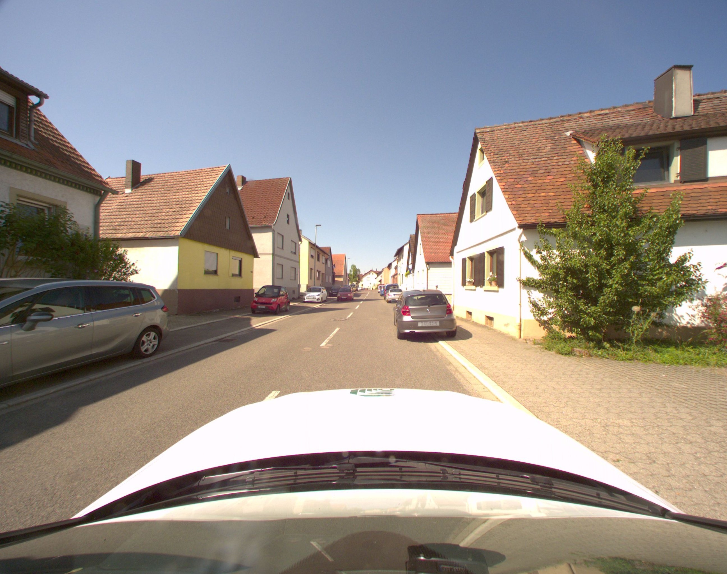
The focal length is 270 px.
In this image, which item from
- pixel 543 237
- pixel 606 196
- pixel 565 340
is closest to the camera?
pixel 606 196

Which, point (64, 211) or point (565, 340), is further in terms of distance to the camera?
point (64, 211)

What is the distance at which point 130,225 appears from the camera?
44.1 ft

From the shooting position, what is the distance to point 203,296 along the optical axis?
1405cm

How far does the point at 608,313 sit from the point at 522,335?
1.95 meters

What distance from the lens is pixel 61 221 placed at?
695 cm

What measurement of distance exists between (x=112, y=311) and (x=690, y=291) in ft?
41.4

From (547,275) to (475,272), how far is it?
4.39m

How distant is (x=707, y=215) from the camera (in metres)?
6.18

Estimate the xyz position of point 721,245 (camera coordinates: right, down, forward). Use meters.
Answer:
(8.31, -0.94, 6.40)

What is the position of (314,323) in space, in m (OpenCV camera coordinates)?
(-2.29, 1.59, 11.50)

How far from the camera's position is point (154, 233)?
12.7 meters

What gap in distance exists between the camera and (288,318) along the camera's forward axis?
13396 mm

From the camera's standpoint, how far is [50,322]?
13.5 ft

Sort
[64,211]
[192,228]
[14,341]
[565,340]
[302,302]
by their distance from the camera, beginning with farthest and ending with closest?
[302,302] > [192,228] > [64,211] > [565,340] > [14,341]

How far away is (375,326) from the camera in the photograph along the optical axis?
10.6 m

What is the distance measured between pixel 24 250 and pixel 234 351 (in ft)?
17.3

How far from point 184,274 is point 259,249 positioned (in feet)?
35.5

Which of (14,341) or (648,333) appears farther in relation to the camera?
(648,333)

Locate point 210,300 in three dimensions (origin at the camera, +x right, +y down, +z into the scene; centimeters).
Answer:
(-850, 79, 1465)

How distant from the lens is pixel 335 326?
10438 millimetres

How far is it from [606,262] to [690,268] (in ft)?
8.95

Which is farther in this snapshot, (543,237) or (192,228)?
(192,228)
